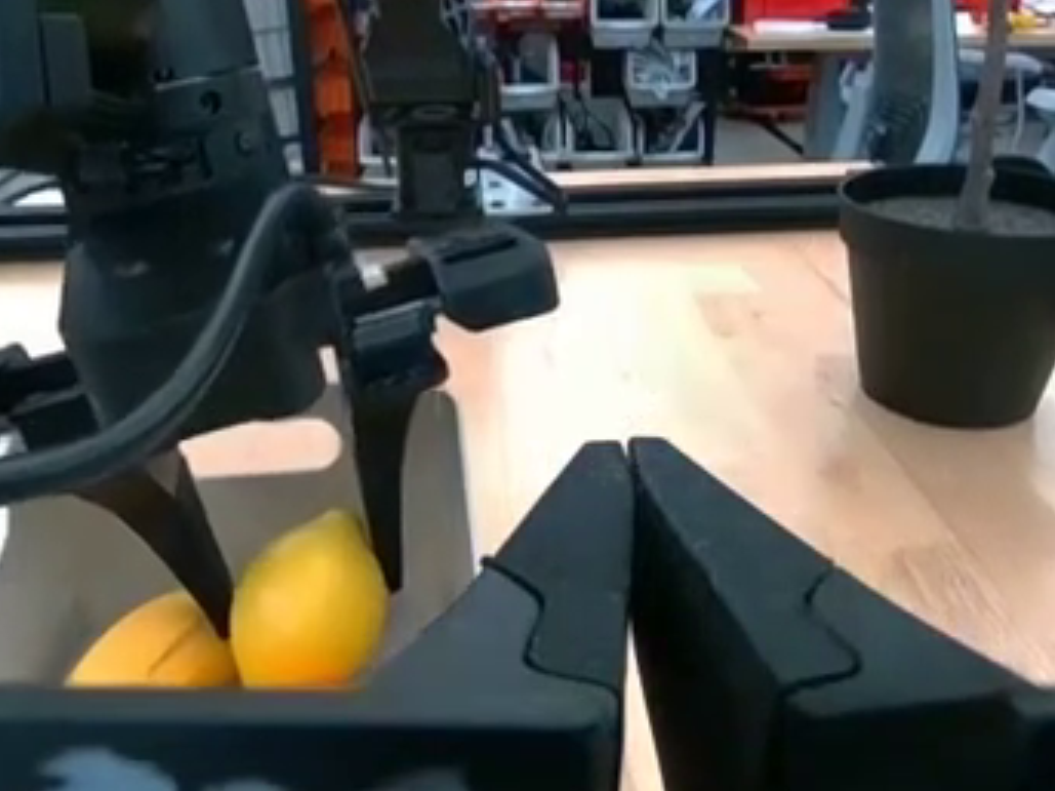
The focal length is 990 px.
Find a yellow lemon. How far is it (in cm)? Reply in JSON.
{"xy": [312, 598], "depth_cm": 27.8}
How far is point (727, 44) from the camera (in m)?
2.193
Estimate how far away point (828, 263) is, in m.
0.678
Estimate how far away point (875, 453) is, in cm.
44.6
